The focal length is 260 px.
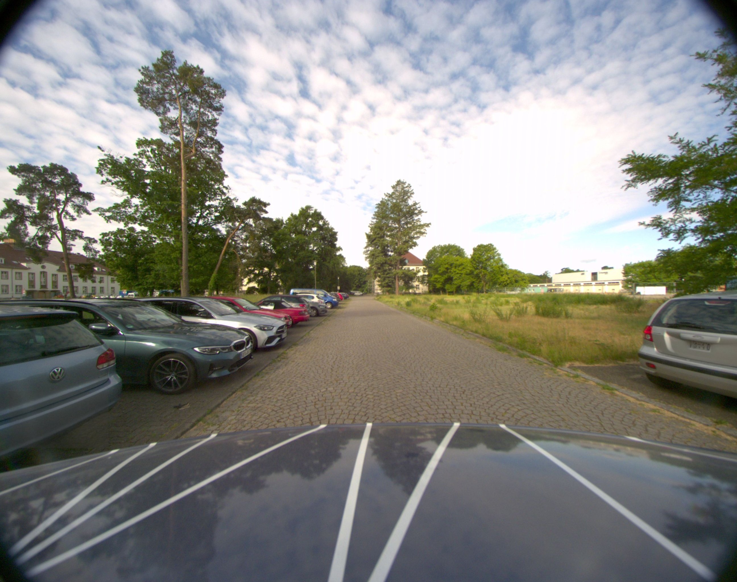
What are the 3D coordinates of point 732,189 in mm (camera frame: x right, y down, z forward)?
(8254, -2371, 5888)

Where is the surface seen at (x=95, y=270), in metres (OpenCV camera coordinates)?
(-44.86, -3.86, 42.28)

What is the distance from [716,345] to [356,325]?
1080cm

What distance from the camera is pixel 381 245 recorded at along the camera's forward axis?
209 feet

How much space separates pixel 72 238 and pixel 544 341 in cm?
6439

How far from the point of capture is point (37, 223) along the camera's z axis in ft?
122

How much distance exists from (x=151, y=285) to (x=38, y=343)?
7388 cm

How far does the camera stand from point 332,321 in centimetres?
1529

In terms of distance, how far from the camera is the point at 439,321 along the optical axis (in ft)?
43.6

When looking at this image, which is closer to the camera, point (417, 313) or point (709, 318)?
point (709, 318)

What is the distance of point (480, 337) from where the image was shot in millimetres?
8846

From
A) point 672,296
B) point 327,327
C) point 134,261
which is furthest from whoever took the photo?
point 134,261

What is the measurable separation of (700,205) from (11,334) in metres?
12.0

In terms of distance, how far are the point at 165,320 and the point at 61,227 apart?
58.2 m

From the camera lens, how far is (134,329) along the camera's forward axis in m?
5.33

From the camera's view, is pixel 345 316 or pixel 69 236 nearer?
pixel 345 316

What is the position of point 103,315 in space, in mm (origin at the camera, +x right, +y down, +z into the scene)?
(-4489, 368, 4368)

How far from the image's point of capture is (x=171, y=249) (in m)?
42.7

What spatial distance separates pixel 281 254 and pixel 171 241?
2226 cm

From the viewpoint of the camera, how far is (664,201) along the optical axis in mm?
6191

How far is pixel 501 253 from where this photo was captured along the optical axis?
54938 mm

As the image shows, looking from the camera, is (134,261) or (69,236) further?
(134,261)

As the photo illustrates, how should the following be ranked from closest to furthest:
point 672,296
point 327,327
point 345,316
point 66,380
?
point 66,380
point 672,296
point 327,327
point 345,316
